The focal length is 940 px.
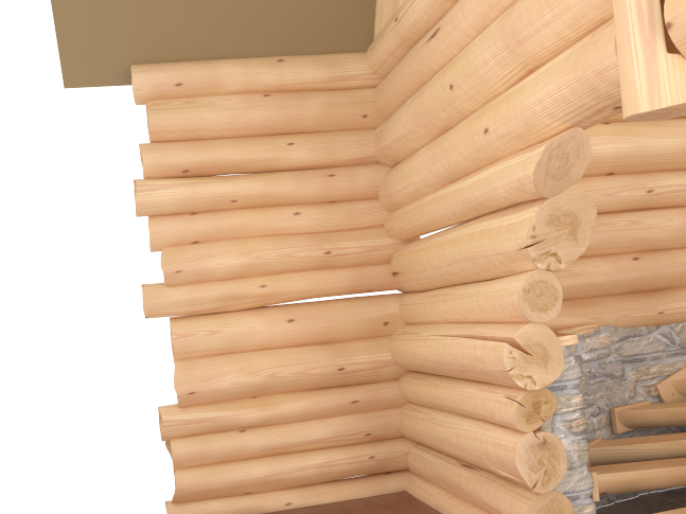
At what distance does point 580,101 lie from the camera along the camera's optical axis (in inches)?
200

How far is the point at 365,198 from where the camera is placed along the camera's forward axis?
9.39 meters

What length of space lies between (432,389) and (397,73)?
2.84m

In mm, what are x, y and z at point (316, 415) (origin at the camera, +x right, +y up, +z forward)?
(-260, -1558, 9162)

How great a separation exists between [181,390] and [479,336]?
325 cm

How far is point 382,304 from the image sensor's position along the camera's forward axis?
939 centimetres

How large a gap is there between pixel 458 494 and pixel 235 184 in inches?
140

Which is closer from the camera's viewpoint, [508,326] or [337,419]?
[508,326]

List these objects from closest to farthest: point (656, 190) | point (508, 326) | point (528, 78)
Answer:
point (528, 78)
point (508, 326)
point (656, 190)

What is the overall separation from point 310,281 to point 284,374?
95 cm

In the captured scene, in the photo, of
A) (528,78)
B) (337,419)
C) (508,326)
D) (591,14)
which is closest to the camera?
(591,14)

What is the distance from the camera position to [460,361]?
7.15 metres

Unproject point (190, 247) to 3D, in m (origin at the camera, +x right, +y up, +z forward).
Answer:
(-1.45, 0.09, 9.05)

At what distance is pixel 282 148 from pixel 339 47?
1197mm

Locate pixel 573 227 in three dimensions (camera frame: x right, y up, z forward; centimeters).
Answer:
(150, 19, 610)

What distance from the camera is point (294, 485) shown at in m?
9.09

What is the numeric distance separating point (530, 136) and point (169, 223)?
424cm

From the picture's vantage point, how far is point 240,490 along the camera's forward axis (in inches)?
353

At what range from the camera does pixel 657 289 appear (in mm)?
8053

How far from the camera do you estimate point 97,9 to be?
28.5 feet

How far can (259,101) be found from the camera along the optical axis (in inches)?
362

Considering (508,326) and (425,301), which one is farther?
(425,301)

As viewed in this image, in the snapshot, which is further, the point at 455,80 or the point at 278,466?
the point at 278,466
